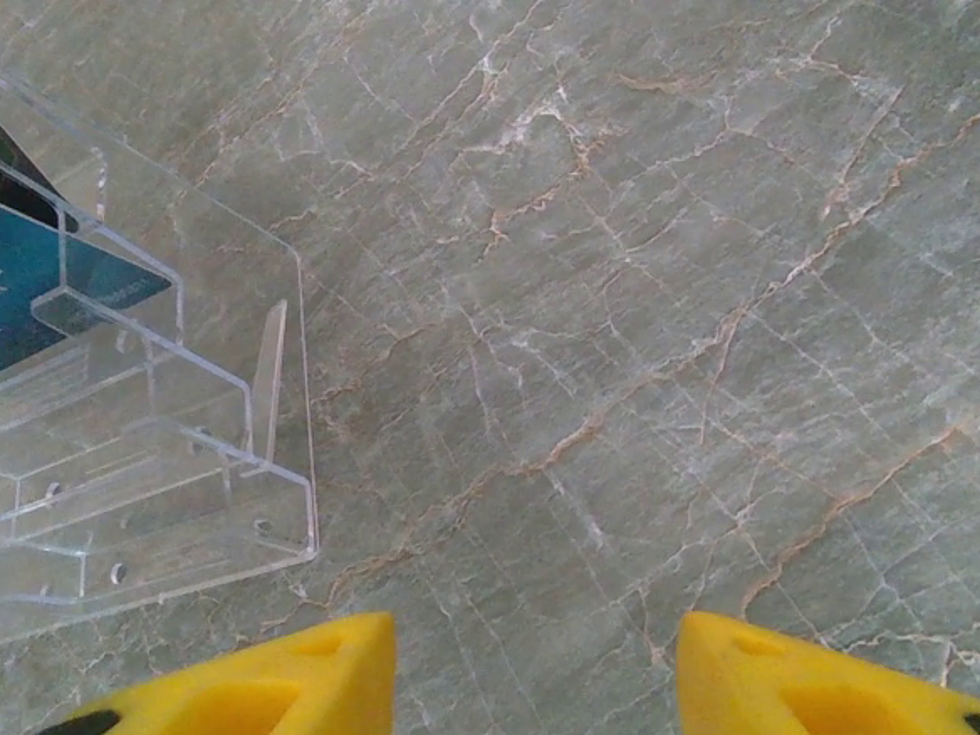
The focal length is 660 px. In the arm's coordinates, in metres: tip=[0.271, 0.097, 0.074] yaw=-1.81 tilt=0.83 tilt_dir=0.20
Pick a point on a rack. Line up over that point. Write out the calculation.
Rack: at (143, 455)
Spot straight below the gripper: (654, 622)
Error right in the image: about -0.162 m
Error up in the image: about 0.050 m
Image right, in the arm's axes = (cos(yaw), sin(yaw)) = (cos(-1.81), sin(-1.81)) = (-0.237, -0.972)
Image up, in the arm's axes = (-sin(yaw), cos(yaw)) = (0.972, -0.237)
Move = error right * image right + error up * image up = -0.162 * (-0.237, -0.972) + 0.050 * (0.972, -0.237) = (0.087, 0.146) m
Target = tip + move = (0.271, 0.097) + (0.087, 0.146) = (0.358, 0.243) m
Length of the move = sqrt(0.087^2 + 0.146^2) = 0.170 m
Lined up already (within 0.02 m)? 0.170 >= 0.02, so no
